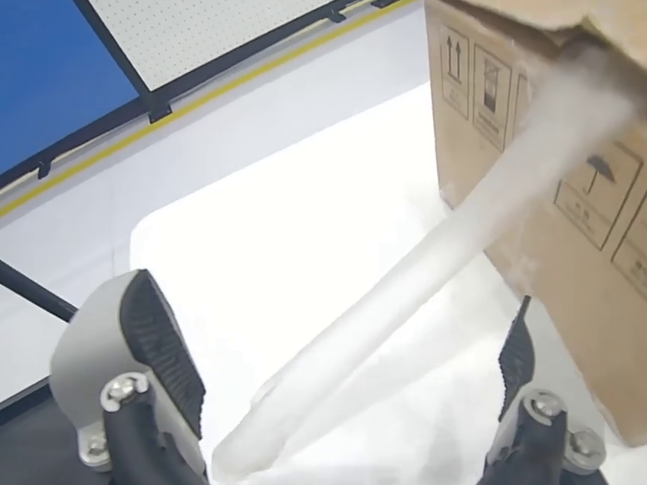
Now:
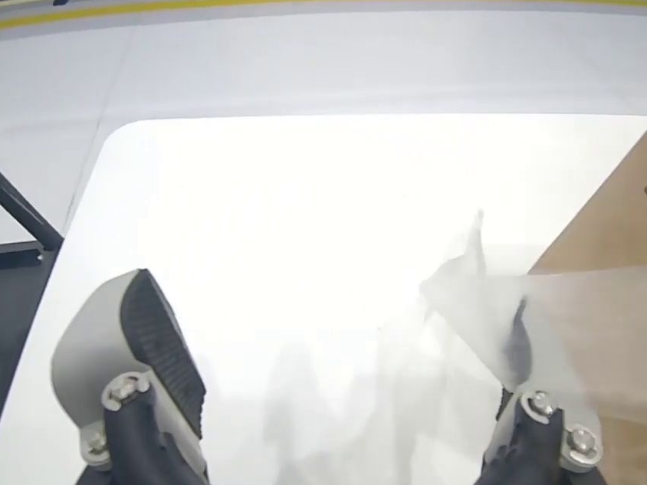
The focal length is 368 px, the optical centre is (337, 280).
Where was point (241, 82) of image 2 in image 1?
[212, 172]
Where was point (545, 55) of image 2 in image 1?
hidden
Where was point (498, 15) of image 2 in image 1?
[401, 23]
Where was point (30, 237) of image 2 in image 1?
hidden
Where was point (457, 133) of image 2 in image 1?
[364, 127]
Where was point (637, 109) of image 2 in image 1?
hidden
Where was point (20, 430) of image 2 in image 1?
hidden
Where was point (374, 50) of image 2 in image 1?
[309, 98]
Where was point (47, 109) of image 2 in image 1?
[67, 260]
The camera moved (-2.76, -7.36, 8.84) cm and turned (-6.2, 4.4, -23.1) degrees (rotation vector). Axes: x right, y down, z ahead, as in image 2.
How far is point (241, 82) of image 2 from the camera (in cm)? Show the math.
In image 1: (212, 172)
Lens distortion: small
With the camera's turn undone = (212, 172) rotated by (6.2, -4.4, 23.1) degrees = (239, 75)
Disparity in y = 75 - 82 = -7 px, too small to triangulate
Depth by eye: about 141.3 cm
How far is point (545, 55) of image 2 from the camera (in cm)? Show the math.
In image 1: hidden, so can't triangulate
Depth by eye: about 158.1 cm
